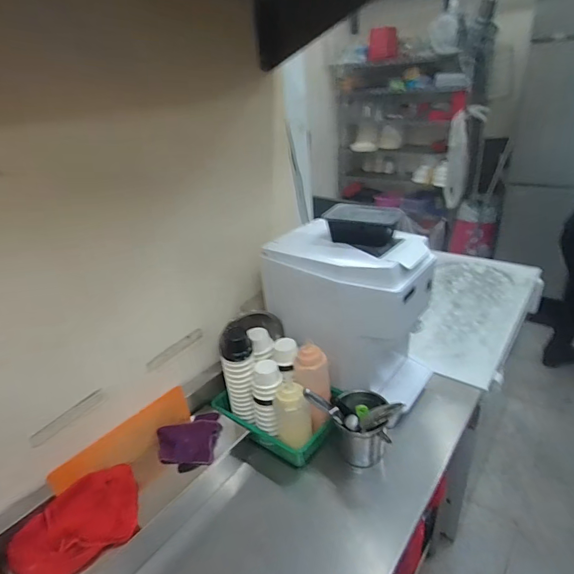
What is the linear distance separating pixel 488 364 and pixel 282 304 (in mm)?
701

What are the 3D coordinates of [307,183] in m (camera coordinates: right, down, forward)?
(0.081, -0.370, 1.436)

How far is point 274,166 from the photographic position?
3.594ft

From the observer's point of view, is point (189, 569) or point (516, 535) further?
point (516, 535)

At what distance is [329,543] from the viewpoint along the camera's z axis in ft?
2.616

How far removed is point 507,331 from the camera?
53.34 inches

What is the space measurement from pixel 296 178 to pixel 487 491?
1538 millimetres

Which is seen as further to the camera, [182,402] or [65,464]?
[182,402]

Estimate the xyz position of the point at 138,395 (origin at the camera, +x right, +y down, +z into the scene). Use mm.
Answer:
(-326, 245, 881)

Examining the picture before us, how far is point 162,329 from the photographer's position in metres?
0.939

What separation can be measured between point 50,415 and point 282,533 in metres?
0.520

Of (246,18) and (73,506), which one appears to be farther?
(246,18)

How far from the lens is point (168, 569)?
792mm

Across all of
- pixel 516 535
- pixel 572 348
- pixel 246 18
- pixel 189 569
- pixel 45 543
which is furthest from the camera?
pixel 572 348

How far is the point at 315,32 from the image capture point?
0.874 meters

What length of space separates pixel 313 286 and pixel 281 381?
0.784 ft

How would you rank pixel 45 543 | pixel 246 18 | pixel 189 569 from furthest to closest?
1. pixel 246 18
2. pixel 189 569
3. pixel 45 543

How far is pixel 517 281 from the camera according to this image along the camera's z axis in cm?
159.3

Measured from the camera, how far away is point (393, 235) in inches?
37.53

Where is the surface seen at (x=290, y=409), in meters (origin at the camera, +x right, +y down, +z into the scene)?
(0.010, 0.272, 0.846)

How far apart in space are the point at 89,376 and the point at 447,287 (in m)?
1.347

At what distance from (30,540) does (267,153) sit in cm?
96.5

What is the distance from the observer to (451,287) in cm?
159.8
